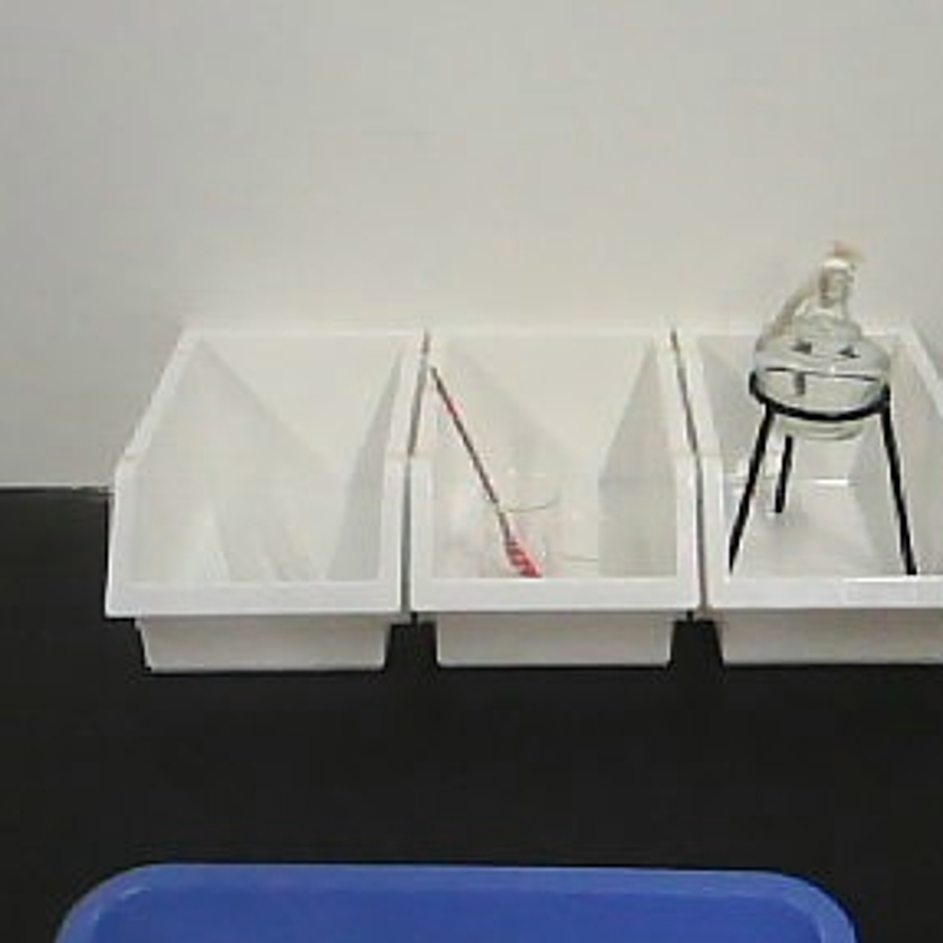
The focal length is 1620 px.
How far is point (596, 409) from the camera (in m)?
1.047
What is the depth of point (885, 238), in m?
1.013
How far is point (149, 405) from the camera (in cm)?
105.3
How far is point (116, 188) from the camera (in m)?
0.991
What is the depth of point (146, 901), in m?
0.703
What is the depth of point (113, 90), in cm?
96.8
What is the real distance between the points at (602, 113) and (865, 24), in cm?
16.5
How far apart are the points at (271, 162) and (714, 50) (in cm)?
27.7
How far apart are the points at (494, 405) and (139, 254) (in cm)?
24.2
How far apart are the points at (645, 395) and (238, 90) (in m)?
0.316
